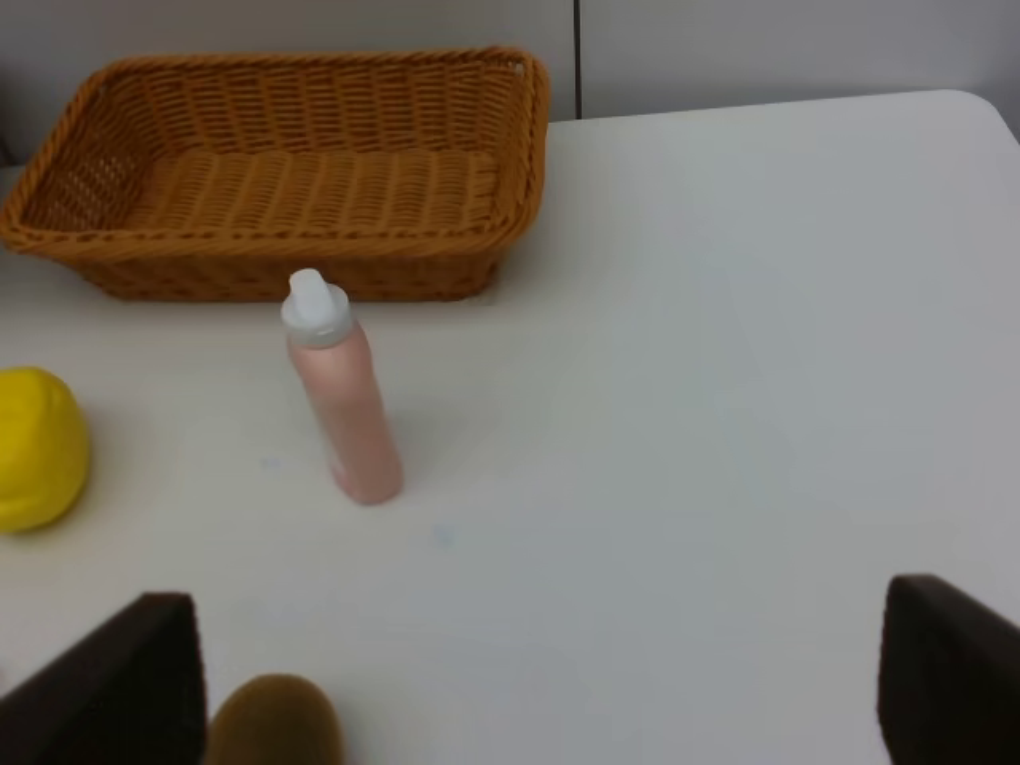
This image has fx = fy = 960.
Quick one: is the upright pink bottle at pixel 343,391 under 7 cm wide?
yes

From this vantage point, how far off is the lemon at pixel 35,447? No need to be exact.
44 cm

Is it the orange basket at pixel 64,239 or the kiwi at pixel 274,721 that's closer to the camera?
the kiwi

